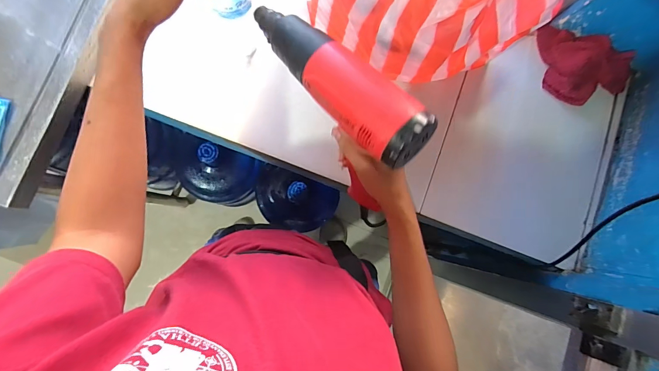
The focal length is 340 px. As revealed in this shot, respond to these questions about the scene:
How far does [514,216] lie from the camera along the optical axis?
61.5 cm

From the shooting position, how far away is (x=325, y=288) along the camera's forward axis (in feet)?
1.227

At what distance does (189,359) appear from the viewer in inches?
8.39

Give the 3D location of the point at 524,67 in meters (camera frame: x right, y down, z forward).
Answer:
(0.356, -0.216, 0.622)

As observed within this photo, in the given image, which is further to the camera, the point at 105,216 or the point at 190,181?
the point at 190,181

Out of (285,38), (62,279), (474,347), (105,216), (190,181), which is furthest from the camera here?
(474,347)

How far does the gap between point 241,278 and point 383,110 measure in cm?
21.6

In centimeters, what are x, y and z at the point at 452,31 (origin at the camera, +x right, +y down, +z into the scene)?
(14.7, -18.4, 40.6)

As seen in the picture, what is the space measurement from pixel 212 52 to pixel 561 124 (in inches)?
24.97

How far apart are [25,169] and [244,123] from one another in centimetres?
31.7

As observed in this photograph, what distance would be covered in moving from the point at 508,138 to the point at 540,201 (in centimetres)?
12.7

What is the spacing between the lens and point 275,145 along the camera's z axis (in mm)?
575

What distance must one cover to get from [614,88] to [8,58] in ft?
3.301

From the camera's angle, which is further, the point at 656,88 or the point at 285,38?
the point at 656,88

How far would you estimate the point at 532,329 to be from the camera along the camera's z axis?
142.4 cm

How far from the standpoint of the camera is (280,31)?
0.401m

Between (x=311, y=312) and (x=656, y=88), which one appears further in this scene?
(x=656, y=88)

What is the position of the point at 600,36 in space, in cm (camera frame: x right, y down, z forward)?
(47.4, -26.0, 59.4)

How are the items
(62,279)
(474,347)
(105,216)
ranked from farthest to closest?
1. (474,347)
2. (105,216)
3. (62,279)

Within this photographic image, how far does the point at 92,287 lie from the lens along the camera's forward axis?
0.847 ft

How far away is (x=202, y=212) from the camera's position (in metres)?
1.331

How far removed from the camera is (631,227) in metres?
0.535

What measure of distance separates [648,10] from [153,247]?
4.832ft
